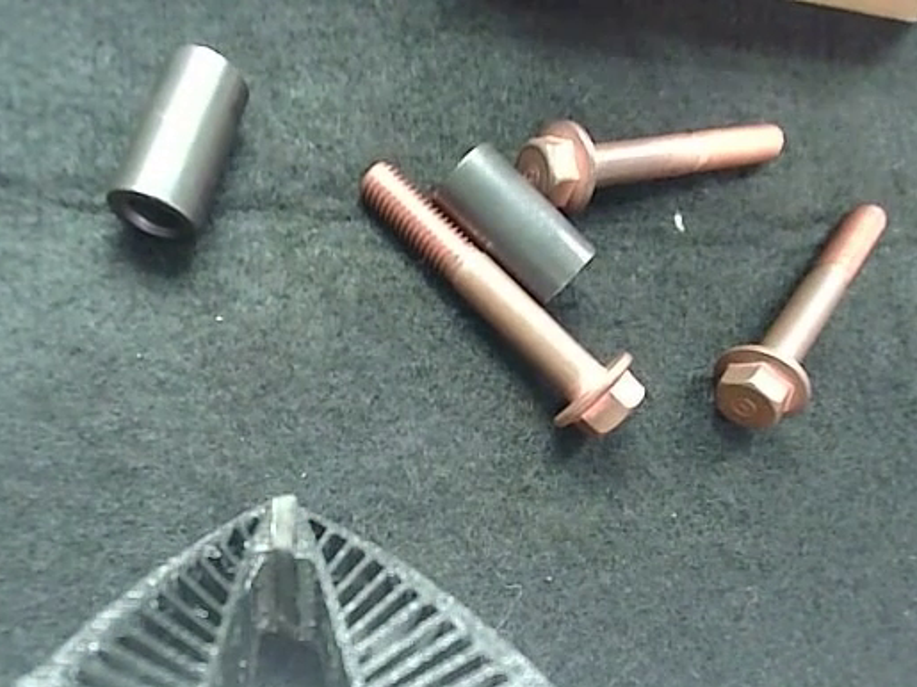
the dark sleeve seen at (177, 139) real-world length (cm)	4
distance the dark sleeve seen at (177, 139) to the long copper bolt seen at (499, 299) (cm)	7
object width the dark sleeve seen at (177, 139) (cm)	2
